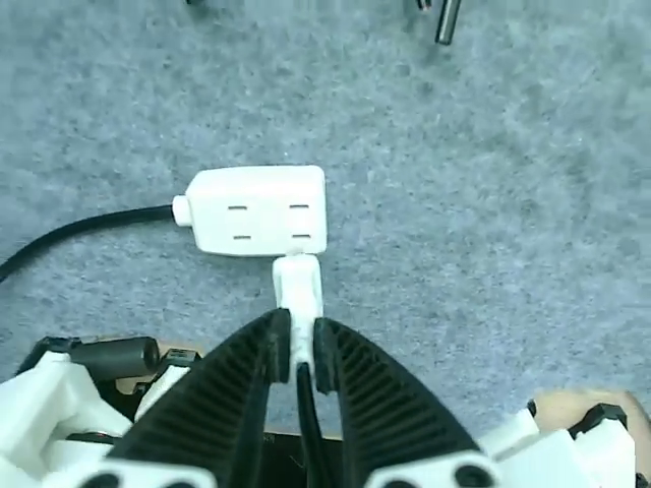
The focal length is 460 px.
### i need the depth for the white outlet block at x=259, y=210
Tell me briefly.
Roughly 16.1 cm.

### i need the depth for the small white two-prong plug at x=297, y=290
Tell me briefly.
Roughly 14.2 cm.

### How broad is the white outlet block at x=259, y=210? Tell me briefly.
I'd say 3.2 cm.

